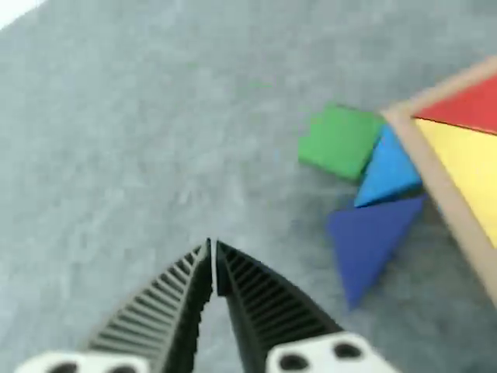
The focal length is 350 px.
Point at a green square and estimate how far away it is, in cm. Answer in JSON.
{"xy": [338, 144], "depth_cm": 18.5}
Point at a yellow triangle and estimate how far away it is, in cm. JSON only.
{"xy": [467, 151], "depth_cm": 16.6}
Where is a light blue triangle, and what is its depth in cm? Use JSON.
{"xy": [390, 171], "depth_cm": 17.4}
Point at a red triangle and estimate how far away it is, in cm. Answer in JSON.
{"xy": [470, 109], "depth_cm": 16.9}
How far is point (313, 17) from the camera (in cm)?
22.1
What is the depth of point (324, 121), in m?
0.19
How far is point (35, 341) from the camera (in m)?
0.23
